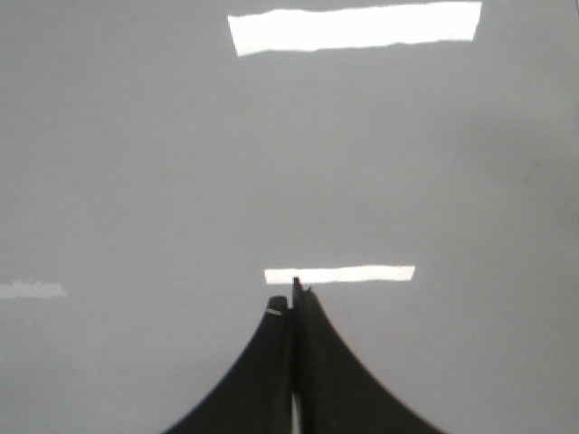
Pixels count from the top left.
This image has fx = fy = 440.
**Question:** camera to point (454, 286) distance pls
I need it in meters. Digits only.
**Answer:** 0.389

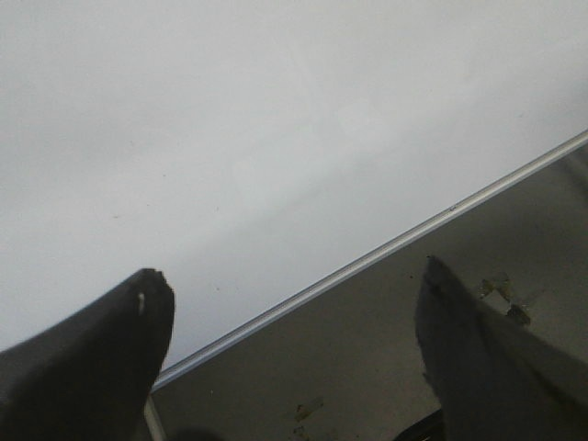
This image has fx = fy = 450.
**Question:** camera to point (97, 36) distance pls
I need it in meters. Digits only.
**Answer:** 0.273

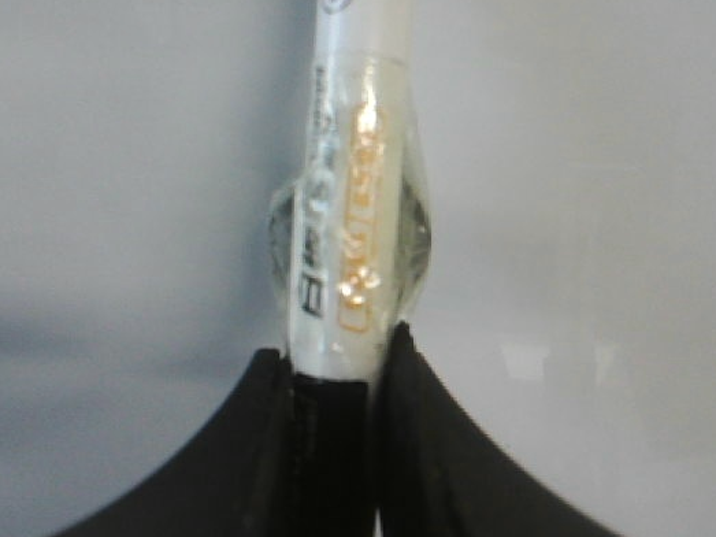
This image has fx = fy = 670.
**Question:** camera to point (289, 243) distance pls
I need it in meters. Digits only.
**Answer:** 0.122

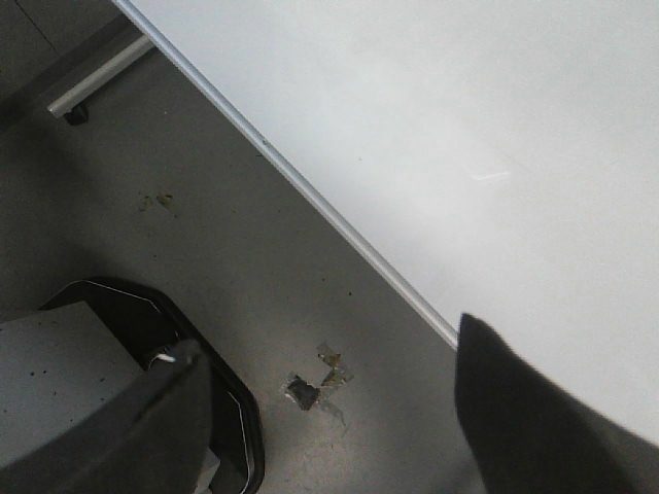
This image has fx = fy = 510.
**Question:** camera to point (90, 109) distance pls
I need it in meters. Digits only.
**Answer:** 1.172

